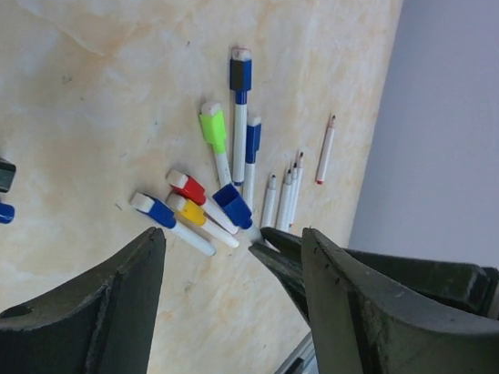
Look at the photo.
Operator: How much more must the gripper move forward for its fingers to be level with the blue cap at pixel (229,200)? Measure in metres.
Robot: 0.046 metres
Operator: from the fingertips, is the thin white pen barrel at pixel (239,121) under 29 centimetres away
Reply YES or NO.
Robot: YES
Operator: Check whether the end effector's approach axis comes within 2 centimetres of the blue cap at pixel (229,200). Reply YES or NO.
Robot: NO
